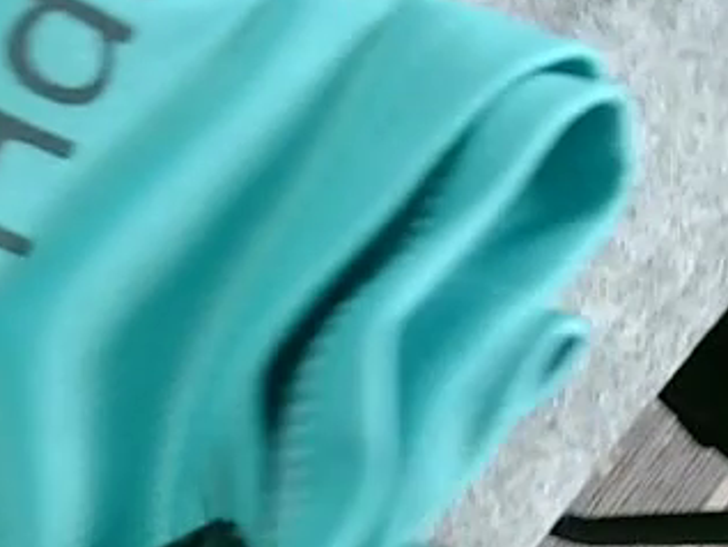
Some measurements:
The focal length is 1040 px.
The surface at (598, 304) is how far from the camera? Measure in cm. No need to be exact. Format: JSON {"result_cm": 23}
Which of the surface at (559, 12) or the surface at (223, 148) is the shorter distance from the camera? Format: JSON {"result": "surface at (223, 148)"}
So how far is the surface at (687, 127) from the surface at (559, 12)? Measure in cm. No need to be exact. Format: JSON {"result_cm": 4}
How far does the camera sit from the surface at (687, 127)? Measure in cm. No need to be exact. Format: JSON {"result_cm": 25}
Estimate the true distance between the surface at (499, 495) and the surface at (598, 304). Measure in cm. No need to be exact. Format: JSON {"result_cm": 5}
